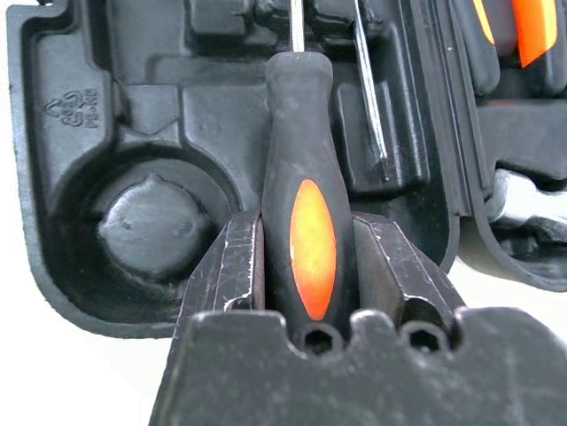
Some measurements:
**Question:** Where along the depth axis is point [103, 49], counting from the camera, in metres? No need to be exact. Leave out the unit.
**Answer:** 0.12

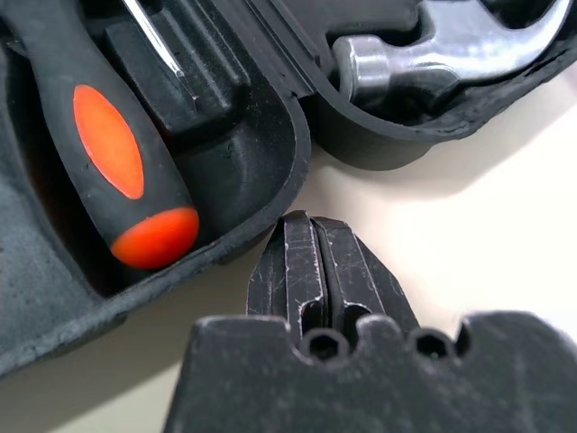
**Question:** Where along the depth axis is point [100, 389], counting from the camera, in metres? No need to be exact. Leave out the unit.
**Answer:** 0.09

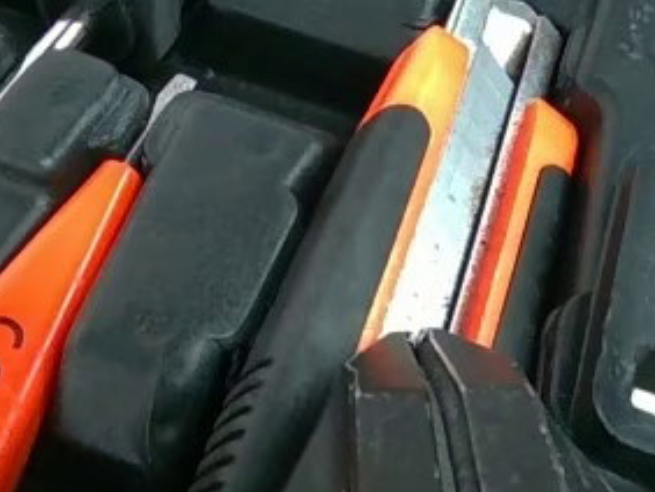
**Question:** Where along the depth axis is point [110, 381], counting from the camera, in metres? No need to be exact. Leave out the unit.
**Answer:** 0.10

